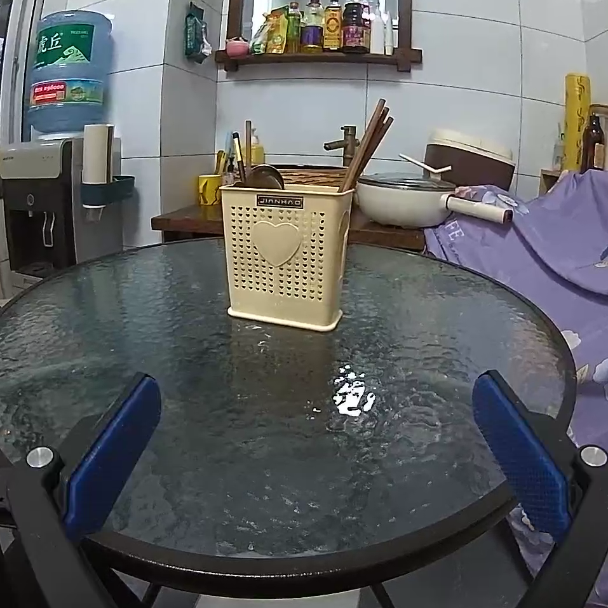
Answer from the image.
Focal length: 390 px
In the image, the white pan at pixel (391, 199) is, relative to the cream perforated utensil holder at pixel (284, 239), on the right.
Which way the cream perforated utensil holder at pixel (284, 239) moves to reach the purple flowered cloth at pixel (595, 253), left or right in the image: right.
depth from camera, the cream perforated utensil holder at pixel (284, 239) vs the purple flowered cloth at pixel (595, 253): closer
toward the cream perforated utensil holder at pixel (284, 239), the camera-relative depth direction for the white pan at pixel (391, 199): closer
